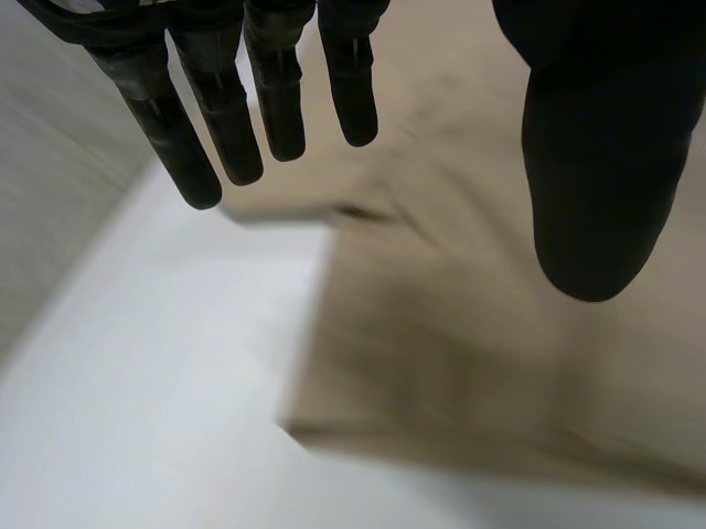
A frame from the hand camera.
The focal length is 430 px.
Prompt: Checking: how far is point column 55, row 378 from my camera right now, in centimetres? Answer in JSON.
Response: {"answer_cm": 47.0}

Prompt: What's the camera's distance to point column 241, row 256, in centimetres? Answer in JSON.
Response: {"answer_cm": 40.0}

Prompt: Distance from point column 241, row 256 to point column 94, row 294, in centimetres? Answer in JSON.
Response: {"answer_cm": 26.8}

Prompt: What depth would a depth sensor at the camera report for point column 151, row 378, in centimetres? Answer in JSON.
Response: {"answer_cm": 36.6}

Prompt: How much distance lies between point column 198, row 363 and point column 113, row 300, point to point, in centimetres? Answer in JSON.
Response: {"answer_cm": 21.1}

